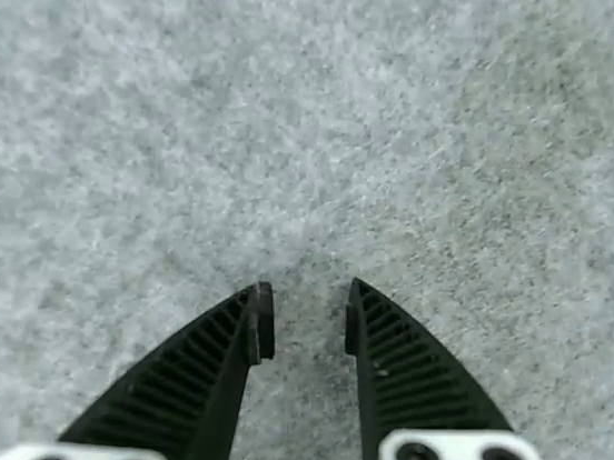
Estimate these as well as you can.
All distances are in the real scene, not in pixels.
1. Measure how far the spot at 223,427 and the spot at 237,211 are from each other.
~1.8 inches
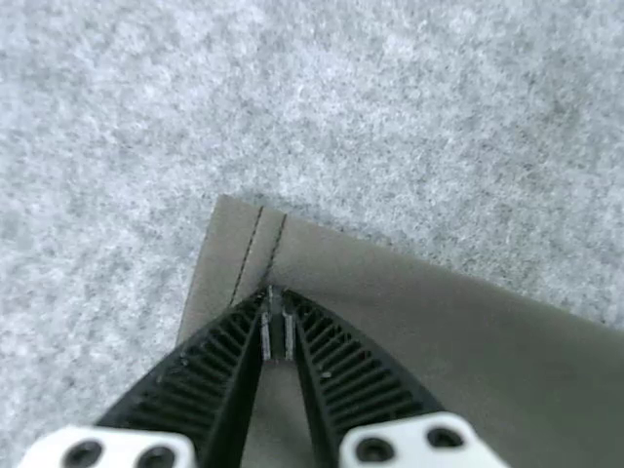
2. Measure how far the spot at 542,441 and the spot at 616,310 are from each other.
~1.8 inches
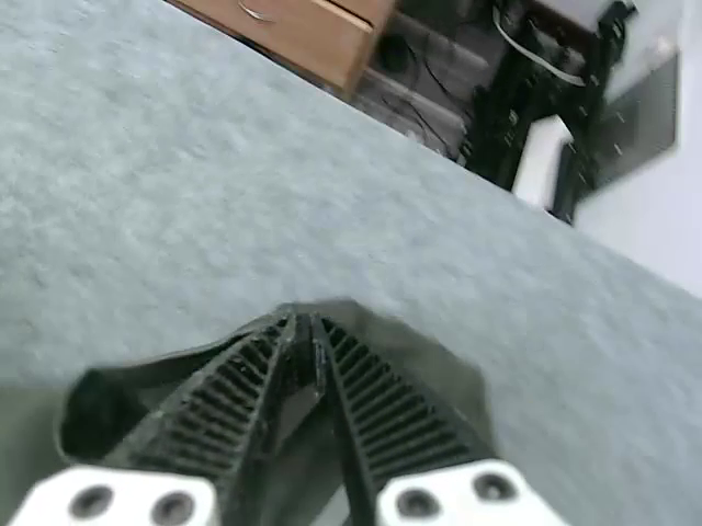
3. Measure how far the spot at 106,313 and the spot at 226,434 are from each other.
~6.9 inches
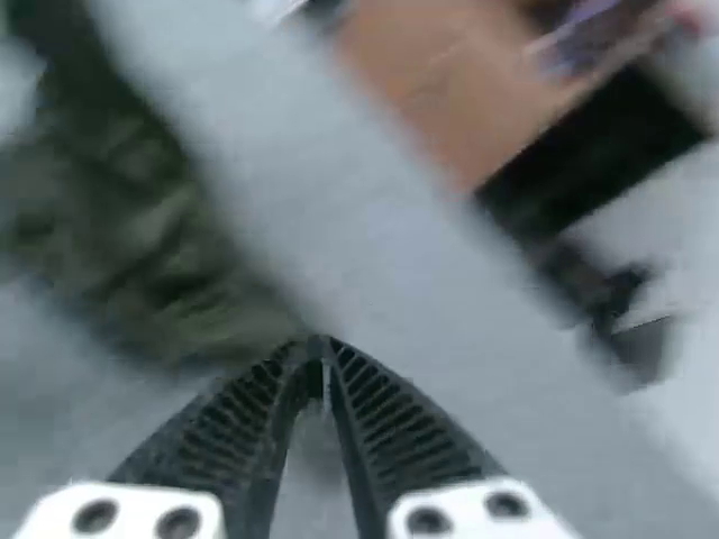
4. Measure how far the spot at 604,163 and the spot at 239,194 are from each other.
~55.8 inches
